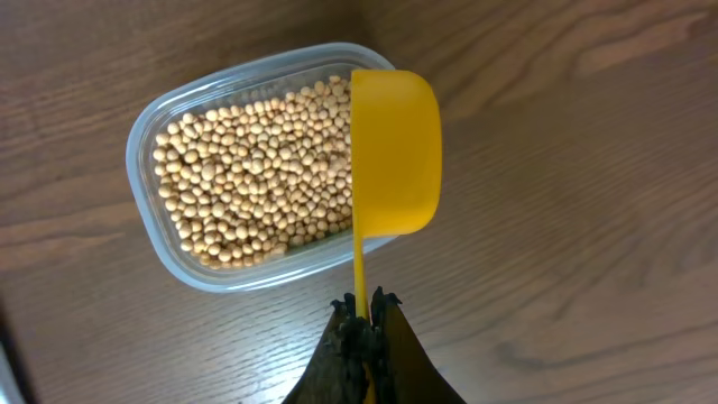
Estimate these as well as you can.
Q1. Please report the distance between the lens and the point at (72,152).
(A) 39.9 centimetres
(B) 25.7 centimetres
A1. B

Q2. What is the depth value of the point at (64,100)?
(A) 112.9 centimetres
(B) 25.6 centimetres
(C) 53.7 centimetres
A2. B

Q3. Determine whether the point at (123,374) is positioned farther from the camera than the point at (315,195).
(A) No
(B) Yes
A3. B

